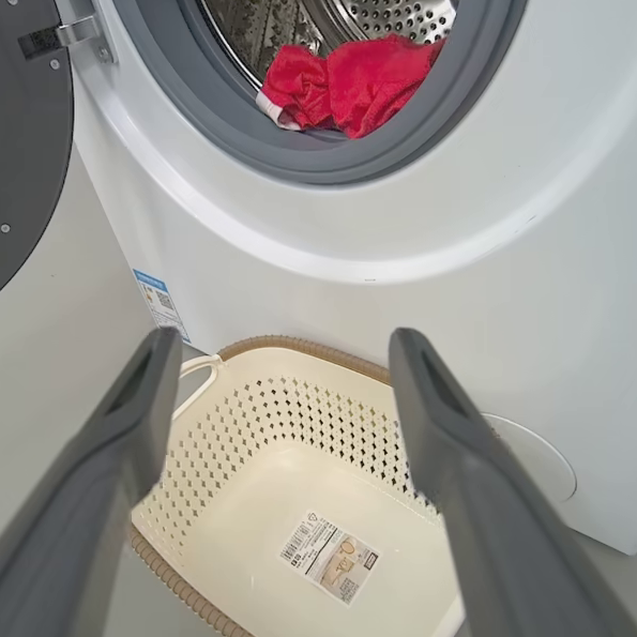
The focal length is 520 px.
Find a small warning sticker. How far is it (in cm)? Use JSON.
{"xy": [328, 556], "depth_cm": 49.2}
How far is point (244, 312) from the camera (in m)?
0.57
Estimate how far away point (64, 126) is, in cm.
48.7
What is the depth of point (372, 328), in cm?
45.2
